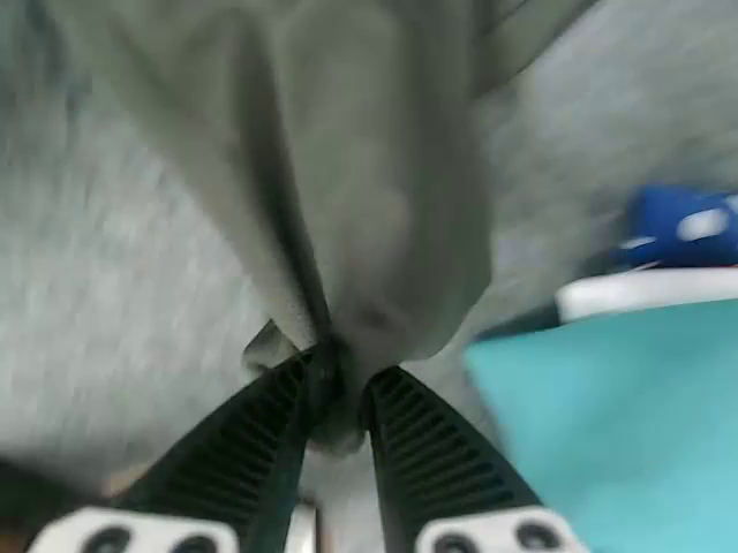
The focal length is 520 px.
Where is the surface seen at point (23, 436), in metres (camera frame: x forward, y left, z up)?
(0.249, 0.171, -0.076)

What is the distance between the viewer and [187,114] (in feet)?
0.62

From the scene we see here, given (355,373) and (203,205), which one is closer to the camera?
(355,373)

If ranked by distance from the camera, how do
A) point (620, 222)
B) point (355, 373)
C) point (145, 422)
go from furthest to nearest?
point (145, 422), point (620, 222), point (355, 373)

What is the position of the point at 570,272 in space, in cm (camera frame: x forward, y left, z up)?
(22.8, -8.3, 0.2)

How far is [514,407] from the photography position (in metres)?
0.22

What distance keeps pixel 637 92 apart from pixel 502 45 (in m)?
0.06

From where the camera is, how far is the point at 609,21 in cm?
19.8

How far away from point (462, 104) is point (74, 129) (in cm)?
15.0

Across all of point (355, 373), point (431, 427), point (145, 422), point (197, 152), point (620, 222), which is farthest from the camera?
point (145, 422)

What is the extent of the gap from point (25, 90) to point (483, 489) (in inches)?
8.52

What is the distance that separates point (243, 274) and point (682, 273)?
172 mm

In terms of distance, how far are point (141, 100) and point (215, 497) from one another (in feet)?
0.52

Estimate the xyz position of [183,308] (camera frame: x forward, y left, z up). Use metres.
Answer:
(0.228, 0.086, -0.014)

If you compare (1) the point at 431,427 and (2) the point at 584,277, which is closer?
(1) the point at 431,427

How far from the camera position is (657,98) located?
20.7 cm

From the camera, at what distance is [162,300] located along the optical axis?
0.743ft

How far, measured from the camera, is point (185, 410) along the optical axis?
0.808 ft

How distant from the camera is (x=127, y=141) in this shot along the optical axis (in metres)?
0.20

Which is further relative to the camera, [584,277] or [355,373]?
[584,277]

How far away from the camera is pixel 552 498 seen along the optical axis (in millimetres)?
222

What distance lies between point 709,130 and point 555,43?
7.4 centimetres

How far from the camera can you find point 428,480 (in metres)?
0.09
